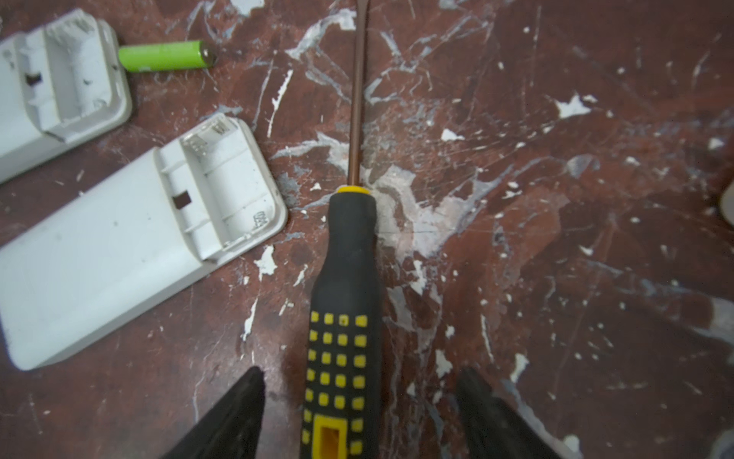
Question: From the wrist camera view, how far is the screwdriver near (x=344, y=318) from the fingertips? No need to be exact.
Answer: 3 centimeters from the fingertips.

